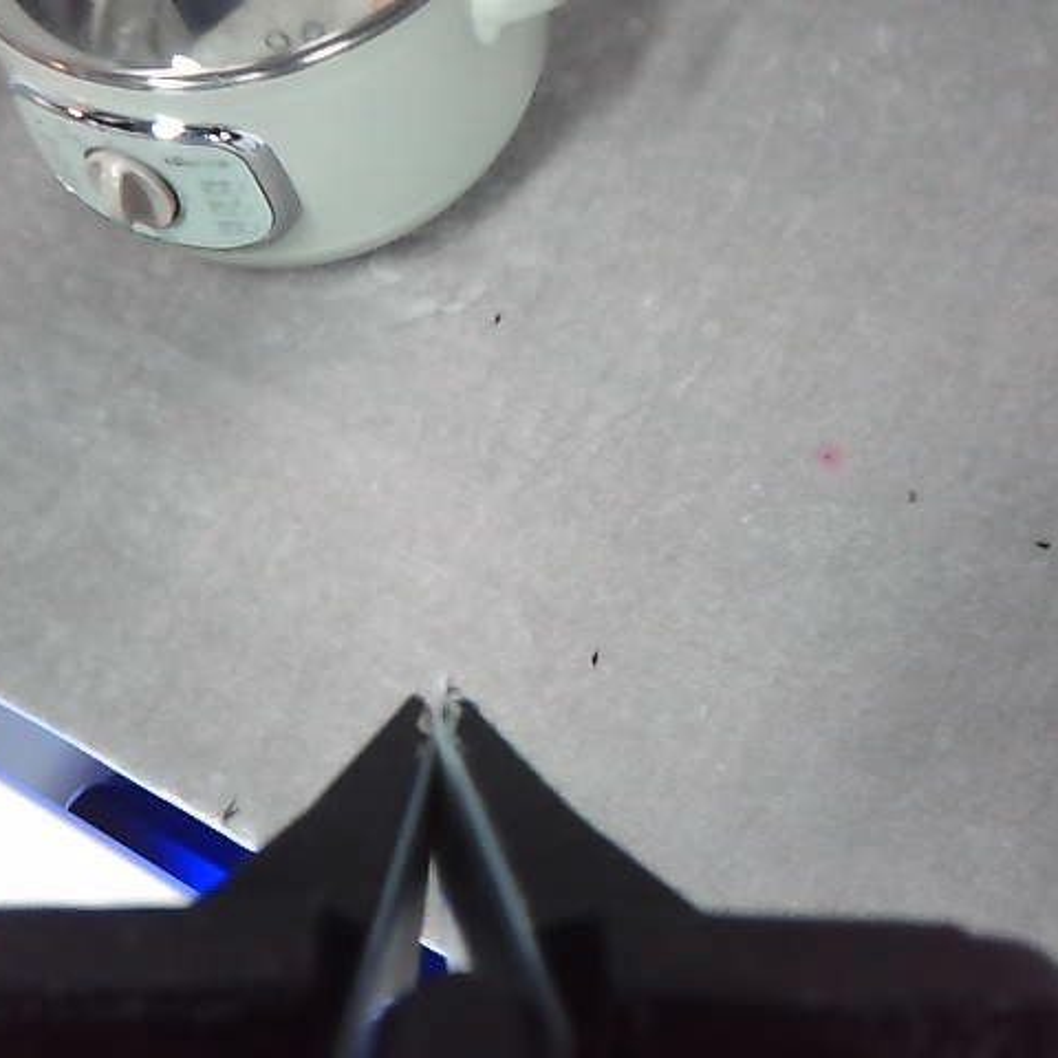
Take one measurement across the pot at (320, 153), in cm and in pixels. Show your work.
Real size ≈ 20.8 cm
Edges: (29, 134), (514, 134)
Size in pixels = 514 - 29 = 485 px
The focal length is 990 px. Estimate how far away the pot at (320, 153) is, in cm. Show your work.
Depth = focal length * real size / size in pixels = 990 * 20.8 / 485 = 42.5 cm
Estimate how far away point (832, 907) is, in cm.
37.0
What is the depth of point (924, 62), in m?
0.472
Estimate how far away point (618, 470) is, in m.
0.429
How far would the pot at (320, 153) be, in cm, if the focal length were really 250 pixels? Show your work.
Depth = focal length * real size / size in pixels = 250 * 20.8 / 485 = 10.7 cm
